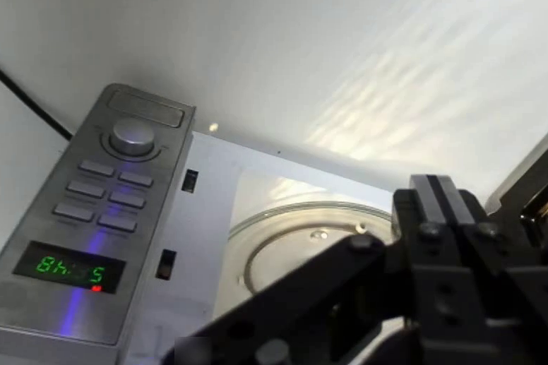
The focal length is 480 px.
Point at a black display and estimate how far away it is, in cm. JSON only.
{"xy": [49, 263], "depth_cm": 28.0}
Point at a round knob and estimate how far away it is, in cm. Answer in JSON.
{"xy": [131, 138], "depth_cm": 36.9}
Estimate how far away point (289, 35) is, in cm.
42.2
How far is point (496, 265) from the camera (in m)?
0.11
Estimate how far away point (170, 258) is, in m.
0.35
